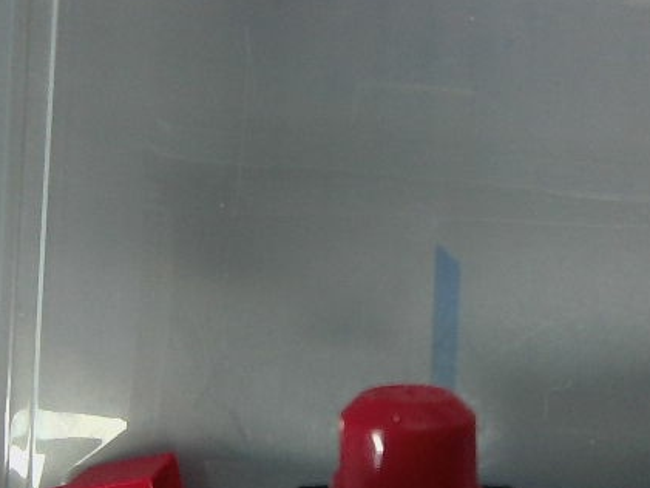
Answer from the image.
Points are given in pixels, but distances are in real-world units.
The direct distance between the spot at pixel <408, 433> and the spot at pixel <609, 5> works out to 213 mm.
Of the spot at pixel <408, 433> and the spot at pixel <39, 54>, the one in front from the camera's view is the spot at pixel <408, 433>.
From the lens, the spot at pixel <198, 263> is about 292 mm away.
